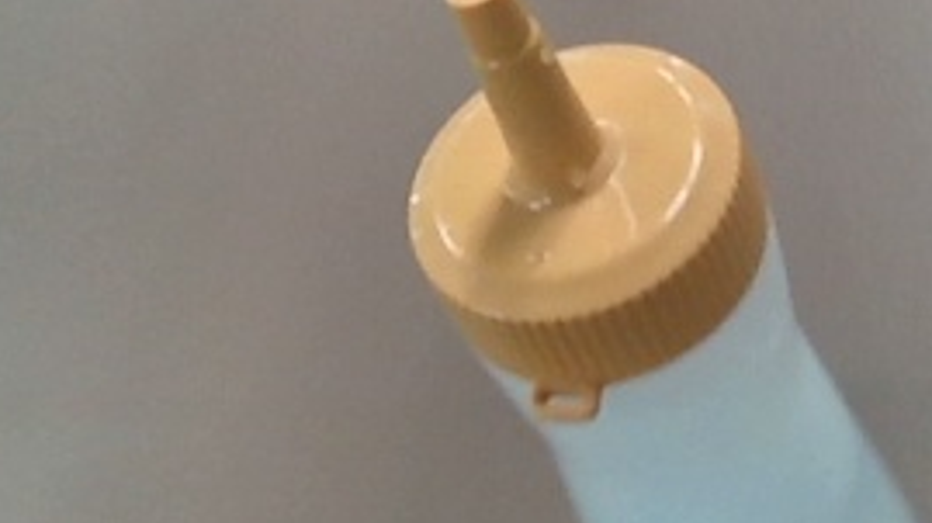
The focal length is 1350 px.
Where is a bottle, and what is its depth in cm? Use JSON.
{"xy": [590, 213], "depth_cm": 19.1}
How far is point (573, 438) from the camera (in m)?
0.21
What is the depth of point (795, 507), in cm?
24.0
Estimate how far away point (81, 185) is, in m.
0.49
